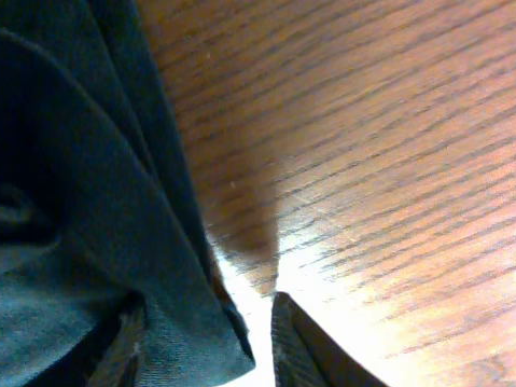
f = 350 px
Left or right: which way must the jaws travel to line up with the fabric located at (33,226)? Going by the photo, left.
